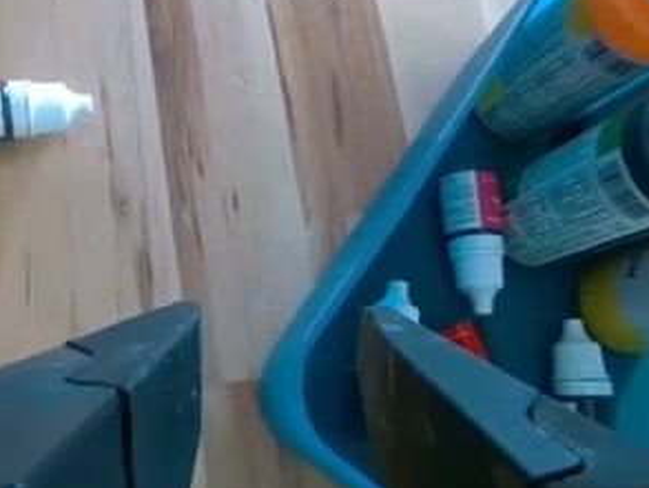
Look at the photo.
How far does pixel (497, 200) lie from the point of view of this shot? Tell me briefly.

Depth: 244 mm.

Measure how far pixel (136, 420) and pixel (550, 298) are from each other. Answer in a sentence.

My estimate is 219 mm.

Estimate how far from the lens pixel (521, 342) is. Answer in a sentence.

I'd estimate 258 mm.

